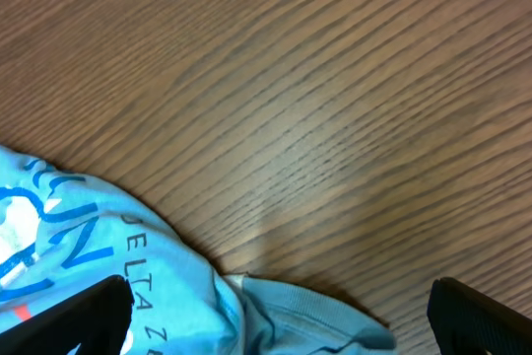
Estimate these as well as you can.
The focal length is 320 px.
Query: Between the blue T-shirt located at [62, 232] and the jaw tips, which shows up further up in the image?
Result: the blue T-shirt located at [62, 232]
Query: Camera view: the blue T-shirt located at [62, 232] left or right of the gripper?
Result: left
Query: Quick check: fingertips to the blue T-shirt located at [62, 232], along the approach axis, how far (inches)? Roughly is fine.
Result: ~3 inches
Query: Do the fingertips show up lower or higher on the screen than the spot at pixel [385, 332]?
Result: higher
